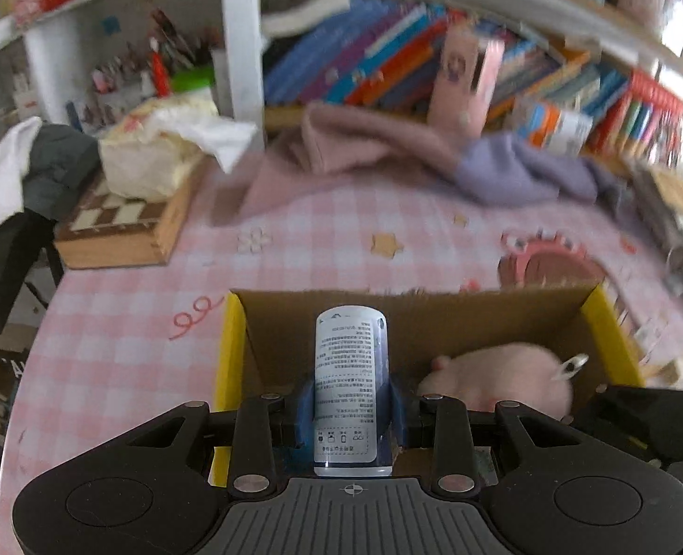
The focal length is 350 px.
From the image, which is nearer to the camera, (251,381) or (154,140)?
(251,381)

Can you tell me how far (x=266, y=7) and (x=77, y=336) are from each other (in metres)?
0.48

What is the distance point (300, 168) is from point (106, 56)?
606 mm

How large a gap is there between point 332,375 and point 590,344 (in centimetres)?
18.2

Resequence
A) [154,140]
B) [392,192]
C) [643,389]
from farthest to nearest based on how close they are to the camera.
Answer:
[392,192]
[154,140]
[643,389]

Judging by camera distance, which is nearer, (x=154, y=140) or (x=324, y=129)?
(x=154, y=140)

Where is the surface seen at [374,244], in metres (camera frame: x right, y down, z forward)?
(0.034, -0.034, 0.364)

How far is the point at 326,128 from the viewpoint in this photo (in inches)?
15.43

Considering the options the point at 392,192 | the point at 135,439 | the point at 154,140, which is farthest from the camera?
the point at 392,192

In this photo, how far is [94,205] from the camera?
0.32 m

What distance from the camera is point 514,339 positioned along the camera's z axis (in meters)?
0.22

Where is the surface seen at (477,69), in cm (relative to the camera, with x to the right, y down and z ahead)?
(17.0, -27.1, 36.6)

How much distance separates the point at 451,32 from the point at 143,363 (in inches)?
20.16

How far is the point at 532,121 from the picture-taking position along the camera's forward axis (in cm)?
43.3

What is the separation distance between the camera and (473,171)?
0.38 metres

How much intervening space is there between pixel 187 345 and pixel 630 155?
2.706 ft

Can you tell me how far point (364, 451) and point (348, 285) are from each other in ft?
0.71

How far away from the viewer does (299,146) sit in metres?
0.40

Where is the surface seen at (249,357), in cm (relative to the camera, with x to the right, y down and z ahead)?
(-5.3, 4.6, 19.4)

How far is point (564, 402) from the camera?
0.553ft

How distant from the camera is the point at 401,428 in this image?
3.81 inches

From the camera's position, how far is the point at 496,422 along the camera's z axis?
3.25 inches

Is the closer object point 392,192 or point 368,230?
point 368,230
